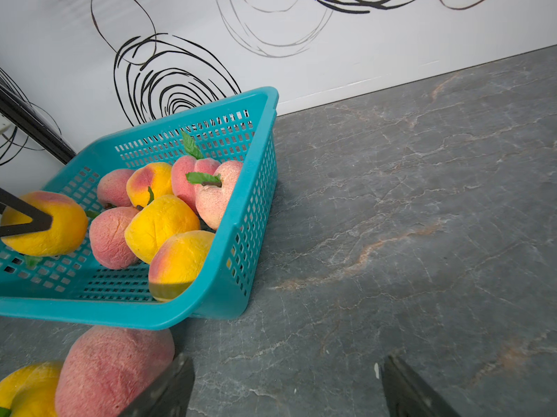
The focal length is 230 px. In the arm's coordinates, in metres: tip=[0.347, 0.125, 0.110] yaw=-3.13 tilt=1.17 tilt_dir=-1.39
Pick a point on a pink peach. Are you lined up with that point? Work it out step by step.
Pink peach: pixel (113, 254)
Where the gripper would land if it went straight down: (341, 371)
Offset right in the picture ≈ -0.255 m
Offset up in the picture ≈ 0.114 m
Picture right, in the arm's axes = (cos(yaw), sin(yaw)) = (cos(-3.13), sin(-3.13)) = (-1.000, -0.012)
Picture up, in the arm's axes = (-sin(yaw), cos(yaw)) = (0.012, -1.000)
Move = offset right * picture right + offset up * picture up = -0.255 * (-1.000, -0.012) + 0.114 * (0.012, -1.000) = (0.256, -0.111) m
Goal = tip + move = (0.347, 0.125) + (0.256, -0.111) = (0.603, 0.014) m
Length of the move = sqrt(0.256^2 + (-0.111)^2) = 0.279 m
Lined up (within 0.02 m)? 0.279 >= 0.02, so no
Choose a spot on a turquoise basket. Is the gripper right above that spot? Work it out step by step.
Turquoise basket: pixel (71, 290)
Where the gripper would land if it went straight down: (341, 371)
Offset right in the picture ≈ -0.364 m
Offset up in the picture ≈ 0.095 m
Picture right, in the arm's axes = (cos(yaw), sin(yaw)) = (cos(-3.13), sin(-3.13)) = (-1.000, -0.012)
Picture up, in the arm's axes = (-sin(yaw), cos(yaw)) = (0.012, -1.000)
Move = offset right * picture right + offset up * picture up = -0.364 * (-1.000, -0.012) + 0.095 * (0.012, -1.000) = (0.365, -0.091) m
Goal = tip + move = (0.347, 0.125) + (0.365, -0.091) = (0.712, 0.034) m
Length of the move = sqrt(0.365^2 + (-0.091)^2) = 0.376 m
Lined up (within 0.02 m)? 0.376 >= 0.02, so no
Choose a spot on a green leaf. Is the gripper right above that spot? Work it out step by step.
Green leaf: pixel (192, 148)
Where the gripper would land if it went straight down: (341, 371)
Offset right in the picture ≈ -0.157 m
Offset up in the picture ≈ 0.233 m
Picture right, in the arm's axes = (cos(yaw), sin(yaw)) = (cos(-3.13), sin(-3.13)) = (-1.000, -0.012)
Picture up, in the arm's axes = (-sin(yaw), cos(yaw)) = (0.012, -1.000)
Move = offset right * picture right + offset up * picture up = -0.157 * (-1.000, -0.012) + 0.233 * (0.012, -1.000) = (0.160, -0.231) m
Goal = tip + move = (0.347, 0.125) + (0.160, -0.231) = (0.507, -0.106) m
Length of the move = sqrt(0.160^2 + (-0.231)^2) = 0.281 m
Lined up (within 0.02 m)? 0.281 >= 0.02, so no
